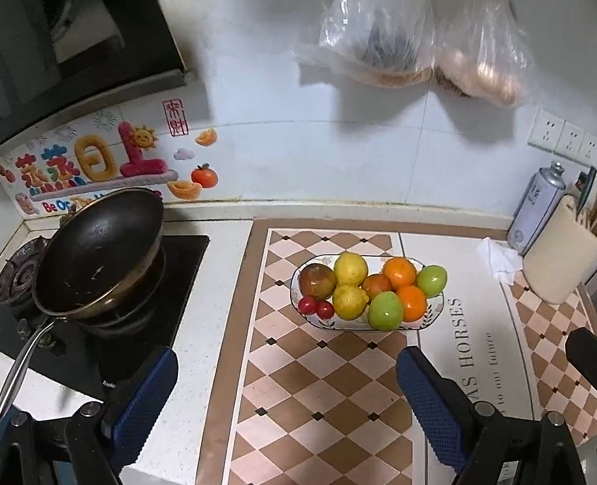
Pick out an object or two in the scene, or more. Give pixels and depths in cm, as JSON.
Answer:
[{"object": "oval patterned plate", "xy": [434, 311], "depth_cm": 44.3}, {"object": "dark reddish fruit", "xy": [317, 281], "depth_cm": 44.8}, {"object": "black frying pan", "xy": [99, 253], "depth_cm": 50.2}]

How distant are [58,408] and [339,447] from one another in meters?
0.504

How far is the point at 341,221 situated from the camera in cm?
63.4

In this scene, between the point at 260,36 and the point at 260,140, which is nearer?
the point at 260,36

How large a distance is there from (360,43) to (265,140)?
0.927 feet

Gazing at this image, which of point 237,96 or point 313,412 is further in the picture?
point 237,96

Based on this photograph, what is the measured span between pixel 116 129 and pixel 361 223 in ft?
1.884

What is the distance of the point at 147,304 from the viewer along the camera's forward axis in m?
0.483

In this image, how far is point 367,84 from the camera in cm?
42.6

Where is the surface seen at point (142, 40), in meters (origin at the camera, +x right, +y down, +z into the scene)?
(-0.212, -0.293, 0.288)

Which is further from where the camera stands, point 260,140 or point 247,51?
point 260,140

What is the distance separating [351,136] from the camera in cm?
50.4

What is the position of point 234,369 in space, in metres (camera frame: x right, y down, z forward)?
(-0.098, 0.195, 0.406)

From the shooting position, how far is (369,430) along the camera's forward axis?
333 millimetres

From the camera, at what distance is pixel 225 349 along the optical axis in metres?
0.430

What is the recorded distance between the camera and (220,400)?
36.9 centimetres

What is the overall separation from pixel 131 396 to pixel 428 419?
100mm

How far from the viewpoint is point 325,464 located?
0.990 feet
